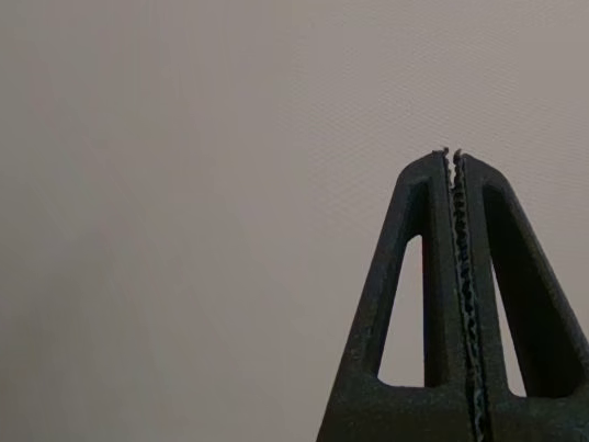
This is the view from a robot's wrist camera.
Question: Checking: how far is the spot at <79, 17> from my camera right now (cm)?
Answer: 43.4 cm.

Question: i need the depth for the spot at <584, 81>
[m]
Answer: 0.432 m.

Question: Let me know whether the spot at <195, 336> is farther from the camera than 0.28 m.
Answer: Yep.

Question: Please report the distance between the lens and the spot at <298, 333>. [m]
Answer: 0.618 m.

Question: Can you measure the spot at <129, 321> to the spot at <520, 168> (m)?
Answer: 0.348 m.

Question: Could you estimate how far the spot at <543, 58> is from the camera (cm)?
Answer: 42.4 cm.

